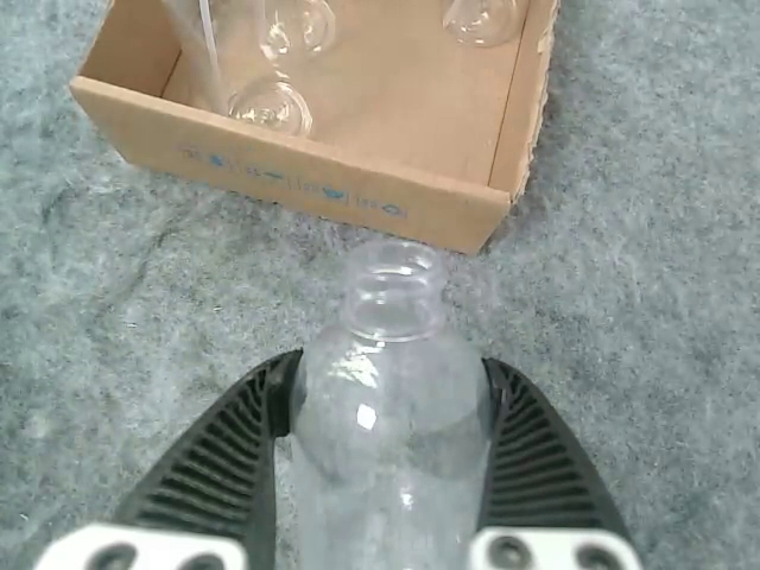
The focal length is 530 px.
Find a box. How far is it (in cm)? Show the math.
Location: (298, 196)
Endpoints: (97, 127), (539, 127)
Size in the image = 539 − 97 = 442 px
Actual size ≈ 16.3 cm
Distance from the camera = focal length × actual size / size in the image = 530 × 16.3 / 442 = 19.5 cm
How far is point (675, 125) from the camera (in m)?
0.242
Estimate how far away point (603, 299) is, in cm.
21.8
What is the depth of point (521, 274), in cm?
22.0
